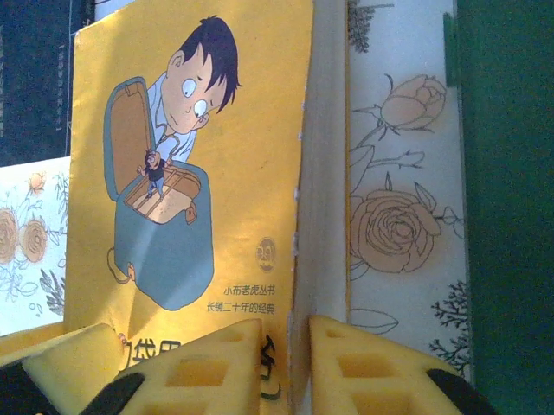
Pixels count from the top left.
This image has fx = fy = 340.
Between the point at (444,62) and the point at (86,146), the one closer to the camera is the point at (444,62).
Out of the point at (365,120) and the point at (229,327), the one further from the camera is the point at (365,120).
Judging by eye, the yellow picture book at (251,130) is 10.9 centimetres from the camera.
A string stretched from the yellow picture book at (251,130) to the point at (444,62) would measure 6.2 centimetres.
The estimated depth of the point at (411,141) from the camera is 10.4 centimetres.
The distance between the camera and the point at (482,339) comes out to 9.2 centimetres.
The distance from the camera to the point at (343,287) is 11.0 centimetres.
